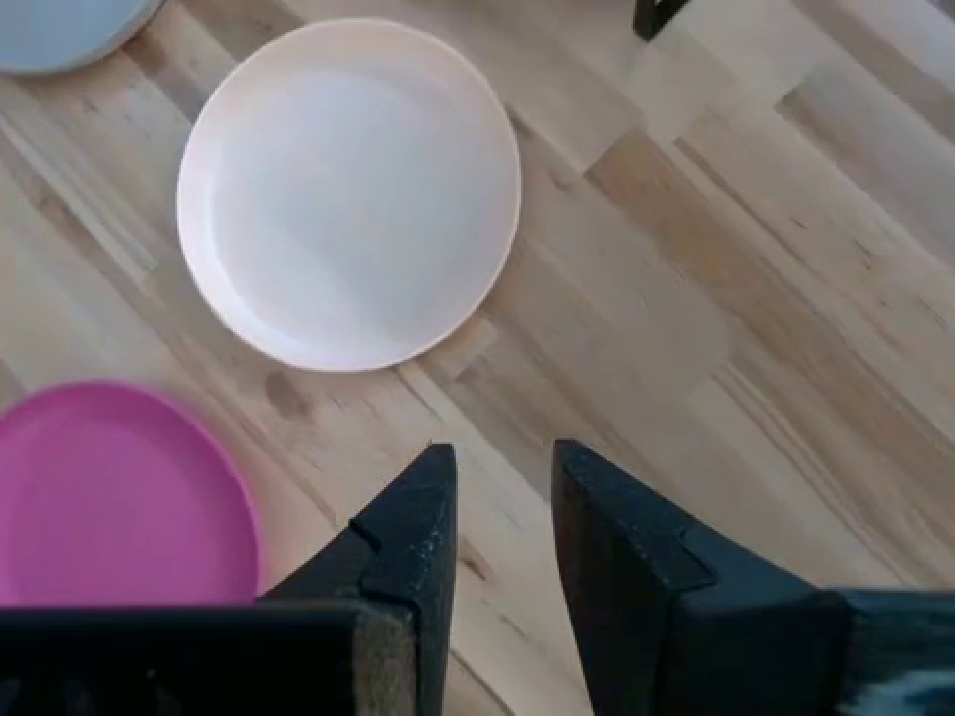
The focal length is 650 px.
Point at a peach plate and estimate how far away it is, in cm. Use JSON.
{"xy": [349, 189], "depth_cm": 35.7}
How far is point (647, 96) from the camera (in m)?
0.337
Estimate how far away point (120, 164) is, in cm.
38.0
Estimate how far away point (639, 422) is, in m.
0.333
